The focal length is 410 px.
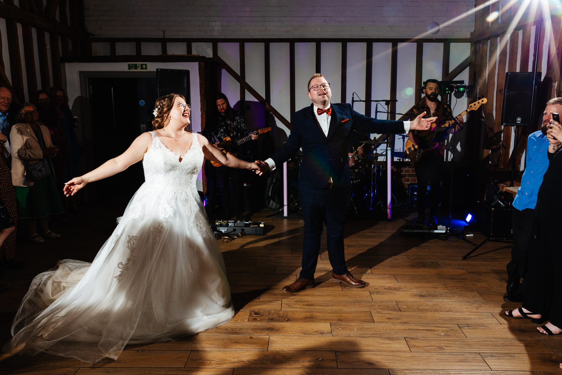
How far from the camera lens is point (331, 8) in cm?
742

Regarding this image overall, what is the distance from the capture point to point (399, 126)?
3314 millimetres

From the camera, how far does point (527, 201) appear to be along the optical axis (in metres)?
3.00

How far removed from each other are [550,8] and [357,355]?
4836 mm

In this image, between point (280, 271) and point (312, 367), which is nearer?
point (312, 367)

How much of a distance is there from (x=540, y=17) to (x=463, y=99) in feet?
10.3

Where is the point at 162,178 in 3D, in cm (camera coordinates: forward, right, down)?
(287, -82, -6)

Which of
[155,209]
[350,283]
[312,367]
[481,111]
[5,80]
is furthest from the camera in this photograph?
[481,111]

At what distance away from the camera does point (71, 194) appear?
279 cm

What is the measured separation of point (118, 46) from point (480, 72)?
6.42m

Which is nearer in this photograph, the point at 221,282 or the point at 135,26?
the point at 221,282

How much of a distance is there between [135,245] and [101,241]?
2.49 m

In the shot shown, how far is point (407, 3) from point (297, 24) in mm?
1983

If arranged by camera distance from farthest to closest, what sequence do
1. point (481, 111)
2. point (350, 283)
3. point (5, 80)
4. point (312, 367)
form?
point (481, 111) > point (5, 80) > point (350, 283) > point (312, 367)

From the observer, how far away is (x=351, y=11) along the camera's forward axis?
742cm

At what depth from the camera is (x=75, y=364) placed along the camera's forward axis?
7.92ft

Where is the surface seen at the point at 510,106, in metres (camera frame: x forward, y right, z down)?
(4.87, 2.70, -0.96)

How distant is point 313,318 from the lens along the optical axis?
2.96 m

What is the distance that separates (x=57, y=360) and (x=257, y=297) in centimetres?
145

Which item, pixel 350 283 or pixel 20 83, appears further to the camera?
pixel 20 83

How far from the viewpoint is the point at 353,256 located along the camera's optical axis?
444cm

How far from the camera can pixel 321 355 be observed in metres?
2.49

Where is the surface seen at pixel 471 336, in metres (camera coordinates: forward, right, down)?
(2.72, 1.25, 0.98)
